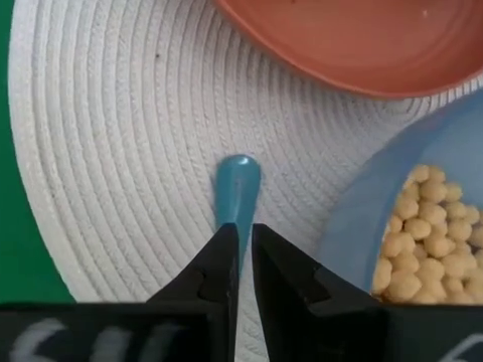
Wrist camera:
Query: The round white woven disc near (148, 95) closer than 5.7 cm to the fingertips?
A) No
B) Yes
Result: A)
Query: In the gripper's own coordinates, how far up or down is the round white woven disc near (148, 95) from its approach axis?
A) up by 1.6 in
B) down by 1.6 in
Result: A)
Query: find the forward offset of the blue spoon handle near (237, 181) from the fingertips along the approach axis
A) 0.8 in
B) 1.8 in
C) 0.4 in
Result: B)
